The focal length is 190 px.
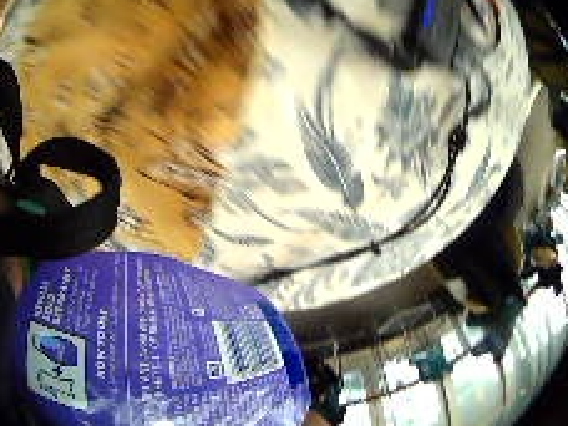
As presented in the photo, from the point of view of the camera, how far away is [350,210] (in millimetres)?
157

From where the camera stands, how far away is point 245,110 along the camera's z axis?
0.104 metres

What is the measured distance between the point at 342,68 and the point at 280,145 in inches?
2.51

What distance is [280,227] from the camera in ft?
0.531

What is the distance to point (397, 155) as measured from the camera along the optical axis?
0.130 metres

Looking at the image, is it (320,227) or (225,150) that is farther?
(320,227)

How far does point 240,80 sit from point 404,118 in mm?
117

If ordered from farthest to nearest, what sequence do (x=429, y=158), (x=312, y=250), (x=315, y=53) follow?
(x=312, y=250), (x=429, y=158), (x=315, y=53)

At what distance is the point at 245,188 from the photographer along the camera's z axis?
137mm

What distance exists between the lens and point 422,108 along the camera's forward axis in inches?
4.25

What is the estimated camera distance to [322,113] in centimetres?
10.9

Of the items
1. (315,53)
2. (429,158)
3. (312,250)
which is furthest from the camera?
(312,250)

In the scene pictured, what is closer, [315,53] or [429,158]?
[315,53]

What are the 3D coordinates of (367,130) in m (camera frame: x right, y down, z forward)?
(0.059, -0.055, 0.117)

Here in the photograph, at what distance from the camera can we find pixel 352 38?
0.266 ft

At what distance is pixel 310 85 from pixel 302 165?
5.3 cm

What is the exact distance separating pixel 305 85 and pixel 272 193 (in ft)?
0.255

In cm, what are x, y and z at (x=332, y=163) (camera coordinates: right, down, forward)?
(3.5, -3.5, 13.1)

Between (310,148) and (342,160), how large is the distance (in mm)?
26

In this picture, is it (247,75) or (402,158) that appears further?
(402,158)

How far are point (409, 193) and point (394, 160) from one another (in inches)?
1.69

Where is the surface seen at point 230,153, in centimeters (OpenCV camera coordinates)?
(-3.6, -4.0, 11.9)

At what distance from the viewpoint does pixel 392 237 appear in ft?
0.625
